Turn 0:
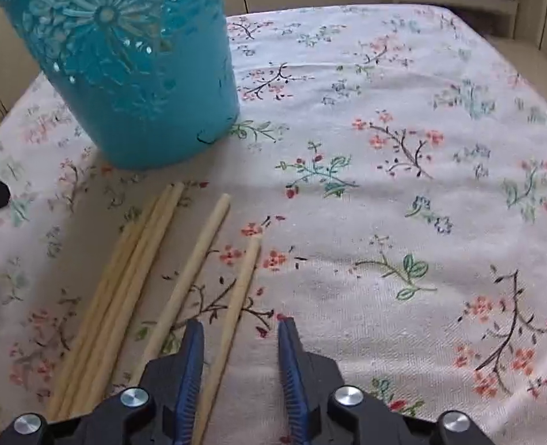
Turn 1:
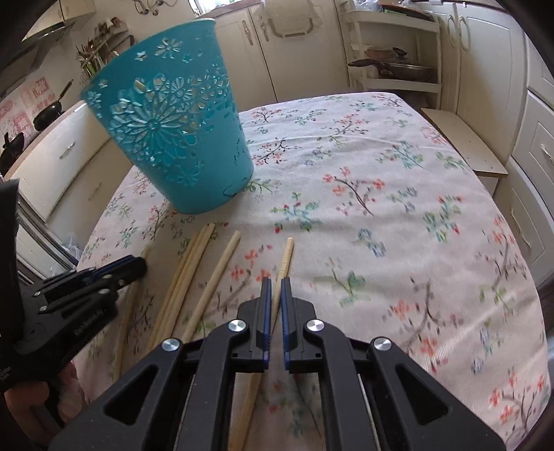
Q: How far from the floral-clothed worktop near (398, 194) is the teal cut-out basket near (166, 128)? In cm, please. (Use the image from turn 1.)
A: Approximately 18.3 cm.
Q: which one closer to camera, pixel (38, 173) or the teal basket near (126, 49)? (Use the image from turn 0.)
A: The teal basket near (126, 49).
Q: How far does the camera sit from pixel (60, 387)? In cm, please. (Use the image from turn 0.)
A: Approximately 12.0 cm.
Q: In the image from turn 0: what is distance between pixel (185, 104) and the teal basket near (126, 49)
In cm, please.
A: Approximately 4.7 cm.
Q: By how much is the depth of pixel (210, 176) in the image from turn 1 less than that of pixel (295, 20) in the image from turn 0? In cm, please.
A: 14.3 cm.
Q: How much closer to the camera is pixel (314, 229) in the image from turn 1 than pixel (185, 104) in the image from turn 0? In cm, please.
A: 2.4 cm.
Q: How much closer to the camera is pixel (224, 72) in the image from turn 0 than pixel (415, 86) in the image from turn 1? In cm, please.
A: 35.1 cm.
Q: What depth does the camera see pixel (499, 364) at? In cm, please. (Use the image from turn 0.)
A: Approximately 10.6 cm.
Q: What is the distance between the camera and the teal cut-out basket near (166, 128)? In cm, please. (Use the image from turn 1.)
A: Approximately 12.1 cm.
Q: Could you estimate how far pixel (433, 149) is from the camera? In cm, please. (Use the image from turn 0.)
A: Approximately 18.2 cm.
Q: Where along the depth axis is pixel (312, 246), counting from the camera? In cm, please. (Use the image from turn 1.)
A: Approximately 14.5 cm.
